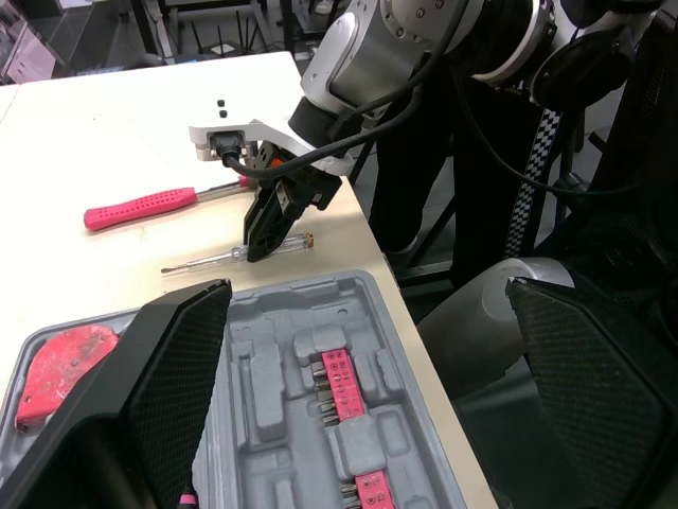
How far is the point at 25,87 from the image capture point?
0.622 metres

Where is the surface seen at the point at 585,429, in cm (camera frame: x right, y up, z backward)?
(4.4, -3.1, -7.3)

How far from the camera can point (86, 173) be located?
45.2 centimetres

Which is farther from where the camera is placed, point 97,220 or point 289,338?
point 97,220

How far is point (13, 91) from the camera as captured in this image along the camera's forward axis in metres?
0.612

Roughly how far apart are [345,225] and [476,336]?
196mm

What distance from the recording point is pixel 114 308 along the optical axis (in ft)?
1.048

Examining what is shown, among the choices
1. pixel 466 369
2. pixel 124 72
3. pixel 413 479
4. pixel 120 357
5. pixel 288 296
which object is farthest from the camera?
pixel 124 72

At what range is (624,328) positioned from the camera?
7.0 cm

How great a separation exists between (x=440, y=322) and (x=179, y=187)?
0.335 metres

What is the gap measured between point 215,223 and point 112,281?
99 millimetres

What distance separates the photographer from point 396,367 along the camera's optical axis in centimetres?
26.2

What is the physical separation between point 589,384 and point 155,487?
0.073 meters

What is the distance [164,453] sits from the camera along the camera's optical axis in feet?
0.213

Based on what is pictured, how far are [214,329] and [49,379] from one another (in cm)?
23.4

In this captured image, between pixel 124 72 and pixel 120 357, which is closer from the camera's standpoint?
pixel 120 357

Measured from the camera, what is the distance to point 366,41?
0.821 feet

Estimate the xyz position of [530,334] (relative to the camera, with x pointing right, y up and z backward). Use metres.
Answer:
(0.043, -0.018, -0.094)

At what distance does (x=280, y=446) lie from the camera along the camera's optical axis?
23.2cm

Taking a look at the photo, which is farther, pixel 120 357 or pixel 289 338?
pixel 289 338

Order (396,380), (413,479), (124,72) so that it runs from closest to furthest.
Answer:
(413,479) < (396,380) < (124,72)

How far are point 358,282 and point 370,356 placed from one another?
0.060 meters

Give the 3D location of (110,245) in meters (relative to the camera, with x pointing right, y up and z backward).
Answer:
(-0.205, 0.008, -0.370)
